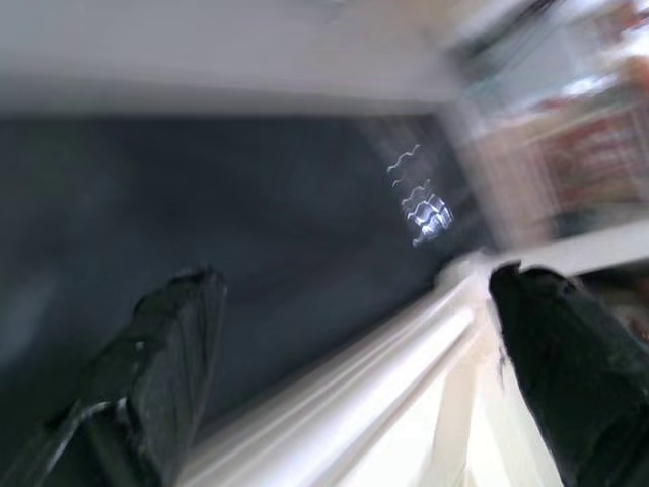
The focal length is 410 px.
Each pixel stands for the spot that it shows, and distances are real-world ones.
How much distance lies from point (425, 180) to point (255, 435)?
32.8cm

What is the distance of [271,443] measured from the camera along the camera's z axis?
0.198 m

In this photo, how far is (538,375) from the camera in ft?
0.263

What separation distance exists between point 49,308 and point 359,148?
27.4cm

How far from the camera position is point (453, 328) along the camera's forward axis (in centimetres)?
35.3

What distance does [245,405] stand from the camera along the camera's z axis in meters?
0.224

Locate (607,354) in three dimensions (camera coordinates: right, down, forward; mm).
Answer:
(43, 17, 64)

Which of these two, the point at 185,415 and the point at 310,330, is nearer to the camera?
the point at 185,415

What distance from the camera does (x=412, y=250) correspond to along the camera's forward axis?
39.1 cm

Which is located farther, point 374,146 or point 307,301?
point 374,146

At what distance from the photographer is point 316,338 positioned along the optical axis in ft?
0.905

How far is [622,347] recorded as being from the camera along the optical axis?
0.211 feet

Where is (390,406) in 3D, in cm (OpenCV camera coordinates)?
(4.1, 10.6, 26.6)

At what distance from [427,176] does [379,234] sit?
0.135 meters

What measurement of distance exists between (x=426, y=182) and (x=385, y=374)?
0.245m

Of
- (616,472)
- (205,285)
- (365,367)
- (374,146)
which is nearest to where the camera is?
(616,472)

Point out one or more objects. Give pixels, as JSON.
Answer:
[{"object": "white rail", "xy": [335, 406]}]

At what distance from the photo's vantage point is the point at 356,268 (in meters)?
0.325
